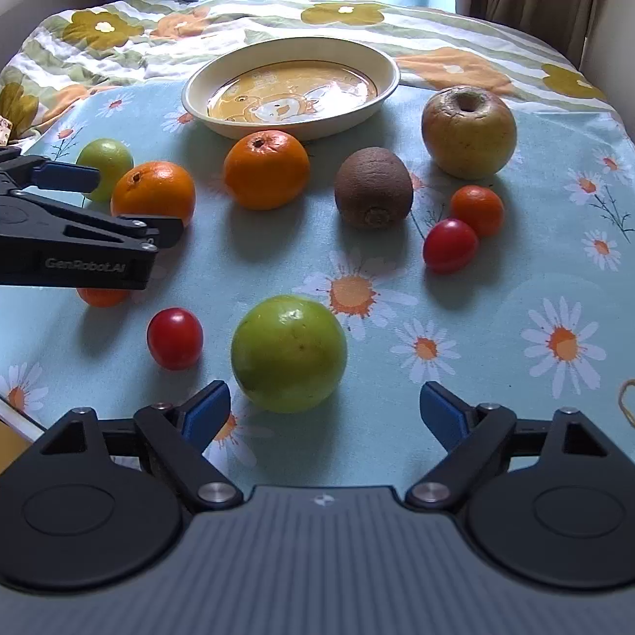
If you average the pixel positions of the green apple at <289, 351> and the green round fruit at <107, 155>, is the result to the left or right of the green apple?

left

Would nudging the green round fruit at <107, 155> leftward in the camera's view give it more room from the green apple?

yes

